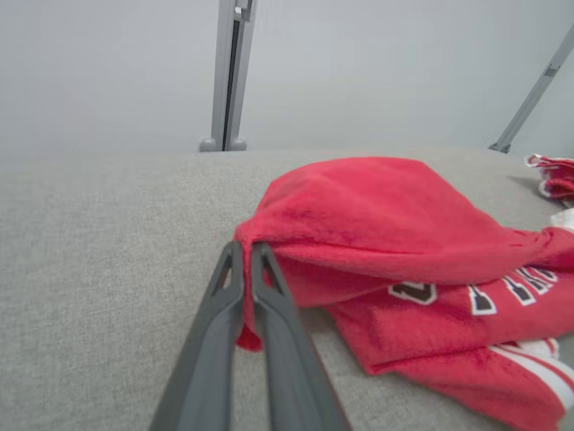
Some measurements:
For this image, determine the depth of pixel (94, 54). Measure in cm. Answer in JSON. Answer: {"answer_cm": 47.3}
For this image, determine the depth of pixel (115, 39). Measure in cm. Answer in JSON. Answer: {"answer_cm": 47.5}
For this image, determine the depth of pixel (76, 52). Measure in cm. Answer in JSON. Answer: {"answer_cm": 45.9}
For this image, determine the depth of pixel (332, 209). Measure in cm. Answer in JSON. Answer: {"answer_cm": 11.8}
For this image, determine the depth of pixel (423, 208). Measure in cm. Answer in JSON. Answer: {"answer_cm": 15.3}
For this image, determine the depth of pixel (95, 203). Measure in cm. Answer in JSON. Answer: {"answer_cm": 22.0}
